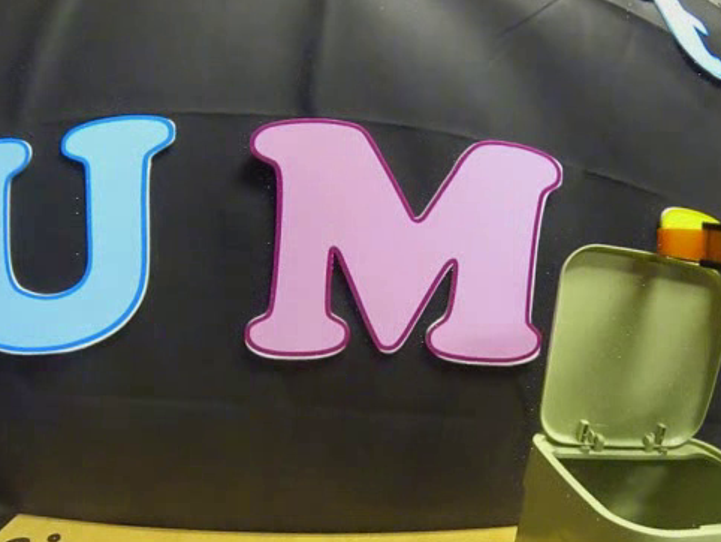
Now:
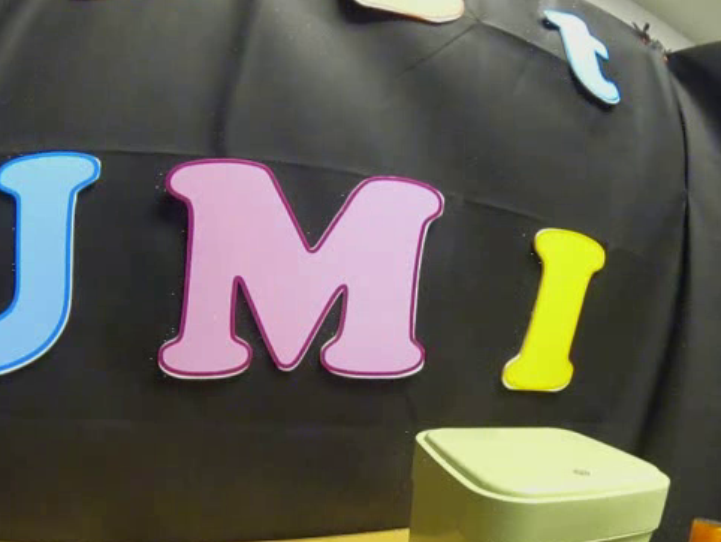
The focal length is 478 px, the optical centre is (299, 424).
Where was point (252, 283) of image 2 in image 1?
[349, 255]
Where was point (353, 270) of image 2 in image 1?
[464, 242]
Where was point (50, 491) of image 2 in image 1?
[128, 473]
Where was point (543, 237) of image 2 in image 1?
[670, 216]
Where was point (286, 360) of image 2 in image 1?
[388, 341]
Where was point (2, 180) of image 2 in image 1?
[68, 147]
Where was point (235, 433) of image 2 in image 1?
[330, 419]
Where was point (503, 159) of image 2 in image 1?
[620, 127]
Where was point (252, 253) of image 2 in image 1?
[349, 222]
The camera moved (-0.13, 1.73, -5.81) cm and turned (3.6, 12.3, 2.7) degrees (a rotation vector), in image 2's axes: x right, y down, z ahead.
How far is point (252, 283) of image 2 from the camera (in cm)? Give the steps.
Match in image 1: (349, 255)
Lens distortion: too large to triangulate
Estimated depth ≈ 54.6 cm
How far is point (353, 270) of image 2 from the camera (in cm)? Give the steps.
Match in image 1: (464, 242)
Lens distortion: too large to triangulate
Estimated depth ≈ 57.0 cm
